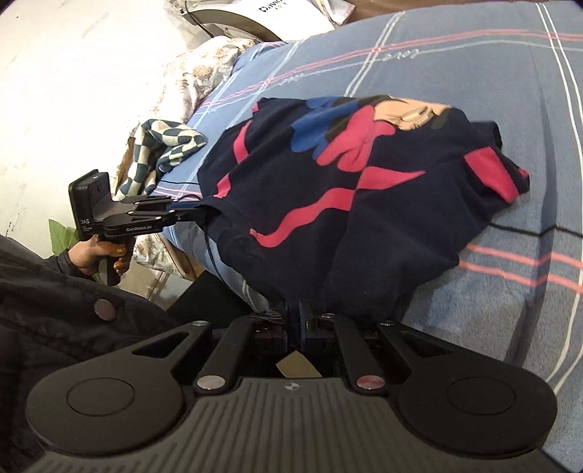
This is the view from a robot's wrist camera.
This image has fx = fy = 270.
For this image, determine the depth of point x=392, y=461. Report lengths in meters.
Estimated at 0.03 meters.
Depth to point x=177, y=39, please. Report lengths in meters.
It's 0.99 meters away.
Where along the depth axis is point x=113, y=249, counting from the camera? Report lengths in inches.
14 inches from the camera.
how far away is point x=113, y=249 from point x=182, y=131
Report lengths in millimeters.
My estimate is 432 millimeters.
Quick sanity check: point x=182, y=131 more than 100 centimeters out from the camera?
Nope
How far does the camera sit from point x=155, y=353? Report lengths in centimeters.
Around 7 centimeters.
